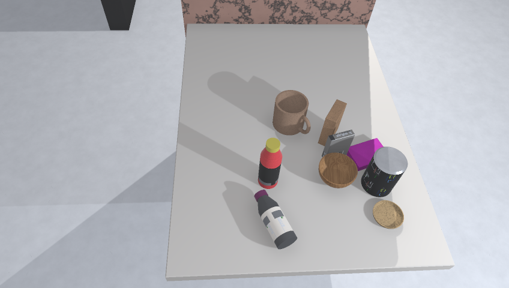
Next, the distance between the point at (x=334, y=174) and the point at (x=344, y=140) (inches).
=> 4
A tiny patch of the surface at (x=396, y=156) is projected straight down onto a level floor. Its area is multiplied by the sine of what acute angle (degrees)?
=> 90
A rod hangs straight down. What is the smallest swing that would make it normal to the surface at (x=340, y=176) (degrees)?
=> 1
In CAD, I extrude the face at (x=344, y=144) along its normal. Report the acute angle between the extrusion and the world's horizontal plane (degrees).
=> 0
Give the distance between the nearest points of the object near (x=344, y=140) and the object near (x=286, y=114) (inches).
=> 2
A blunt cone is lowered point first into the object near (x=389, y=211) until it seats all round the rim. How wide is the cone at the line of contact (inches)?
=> 3
